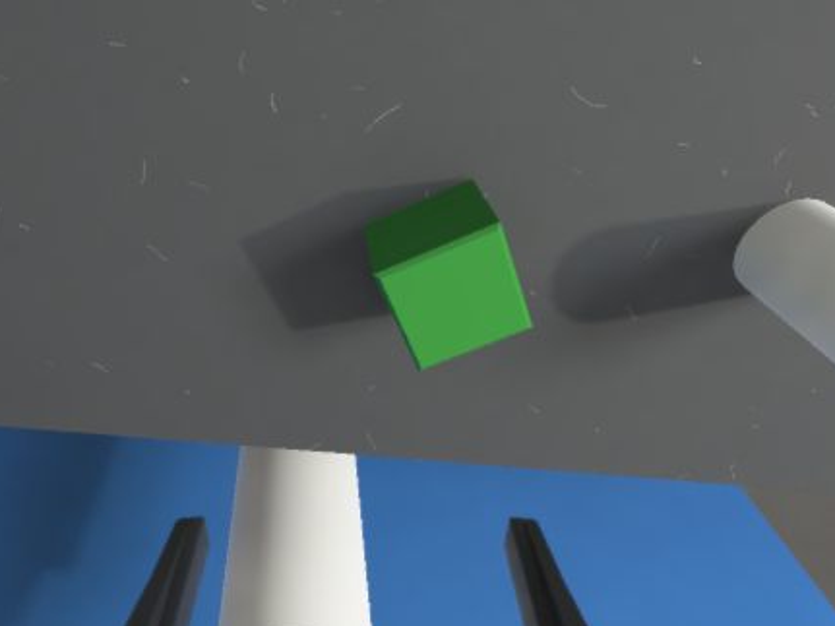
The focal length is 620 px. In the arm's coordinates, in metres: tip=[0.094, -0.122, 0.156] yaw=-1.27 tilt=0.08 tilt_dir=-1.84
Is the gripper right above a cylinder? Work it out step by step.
Cylinder: pixel (806, 274)
Where the gripper would land: (332, 238)
Error right in the picture ≈ 0.147 m
Error up in the picture ≈ -0.002 m
Picture right, in the arm's axes = (cos(yaw), sin(yaw)) = (cos(-1.27), sin(-1.27)) = (0.296, -0.955)
Picture up, in the arm's axes = (-sin(yaw), cos(yaw)) = (0.955, 0.296)
Move = error right · picture right + error up · picture up = 0.147 · (0.296, -0.955) + (-0.002) · (0.955, 0.296) = (0.042, -0.141) m
New position = tip + move = (0.094, -0.122) + (0.042, -0.141) = (0.136, -0.263) m
Distance to move = √(0.042² + (-0.141)²) = 0.147 m
Lined up (within 0.02 m)? 0.147 ≥ 0.02, so no
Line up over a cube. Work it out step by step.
Cube: pixel (446, 274)
Where the gripper would land: (332, 238)
Error right in the picture ≈ 0.032 m
Error up in the picture ≈ 0.005 m, after correcting for the viewing angle (in raw pixels, the point is below the landing spot)
Picture right, in the arm's axes = (cos(yaw), sin(yaw)) = (cos(-1.27), sin(-1.27)) = (0.296, -0.955)
Picture up, in the arm's axes = (-sin(yaw), cos(yaw)) = (0.955, 0.296)
Move = error right · picture right + error up · picture up = 0.032 · (0.296, -0.955) + 0.005 · (0.955, 0.296) = (0.014, -0.029) m
New position = tip + move = (0.094, -0.122) + (0.014, -0.029) = (0.108, -0.151) m
Distance to move = √(0.014² + (-0.029)²) = 0.032 m
Already lined up (within 0.02 m)? 0.032 ≥ 0.02, so no
